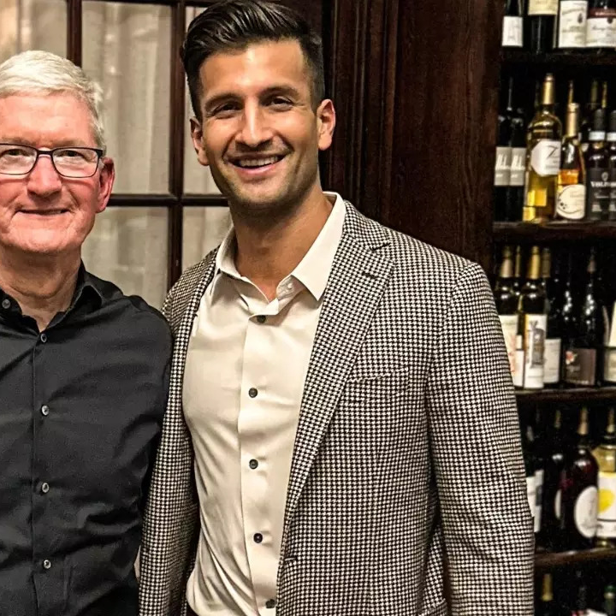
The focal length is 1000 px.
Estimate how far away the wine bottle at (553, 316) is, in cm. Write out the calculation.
Edge pixels: (550, 249), (553, 386)
True size ~ 33.6 cm
Size in pixels = sqrt((553 - 550)**2 + (386 - 249)**2) = 137 px
Depth = focal length * true size / size in pixels = 1000 * 33.6 / 137 = 245.3 cm
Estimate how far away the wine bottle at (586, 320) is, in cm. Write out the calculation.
Edge pixels: (594, 251), (572, 386)
True size ~ 33.5 cm
Size in pixels = sqrt((594 - 572)**2 + (386 - 251)**2) = 137 px
Depth = focal length * true size / size in pixels = 1000 * 33.5 / 137 = 244.5 cm
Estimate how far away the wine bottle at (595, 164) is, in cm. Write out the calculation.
Edge pixels: (595, 110), (598, 221)
True size ~ 25.7 cm
Size in pixels = sqrt((598 - 595)**2 + (221 - 110)**2) = 111 px
Depth = focal length * true size / size in pixels = 1000 * 25.7 / 111 = 231.5 cm
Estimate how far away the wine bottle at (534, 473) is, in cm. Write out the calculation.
Edge pixels: (531, 426), (538, 534)
True size ~ 26.4 cm
Size in pixels = sqrt((538 - 531)**2 + (534 - 426)**2) = 108 px
Depth = focal length * true size / size in pixels = 1000 * 26.4 / 108 = 244.4 cm
